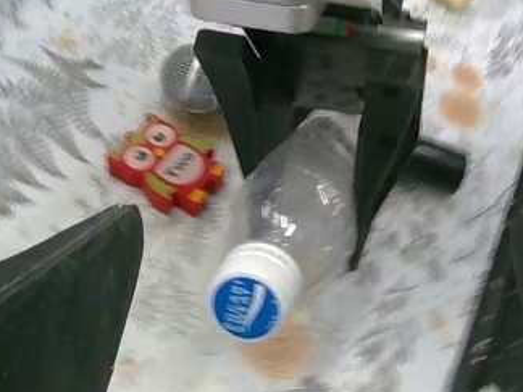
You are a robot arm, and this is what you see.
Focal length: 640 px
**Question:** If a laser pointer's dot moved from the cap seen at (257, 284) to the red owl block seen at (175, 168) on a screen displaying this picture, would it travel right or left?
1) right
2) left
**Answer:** 2

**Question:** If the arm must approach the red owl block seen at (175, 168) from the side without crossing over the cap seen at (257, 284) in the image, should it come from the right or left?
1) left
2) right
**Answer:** 1

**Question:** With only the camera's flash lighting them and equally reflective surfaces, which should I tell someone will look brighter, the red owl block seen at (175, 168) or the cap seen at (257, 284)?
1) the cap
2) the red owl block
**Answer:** 1

